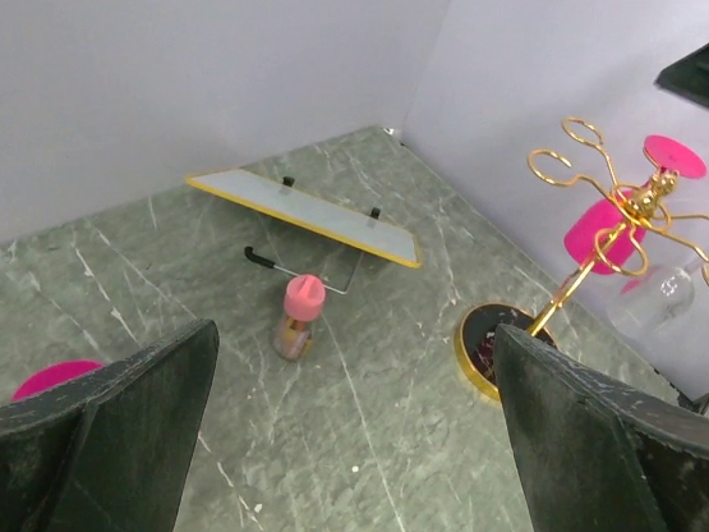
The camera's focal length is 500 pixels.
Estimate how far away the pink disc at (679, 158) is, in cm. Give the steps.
Physical size ≈ 7.8 cm
Edges: (644, 144), (707, 169)
Size in the image = √((707 - 644)² + (169 - 144)²) = 68 px
Depth = focal length × physical size / size in the image = 500 × 7.8 / 68 = 57.4 cm
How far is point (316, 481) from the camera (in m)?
0.535
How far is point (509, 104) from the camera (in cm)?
82.4
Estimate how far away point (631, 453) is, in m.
0.078
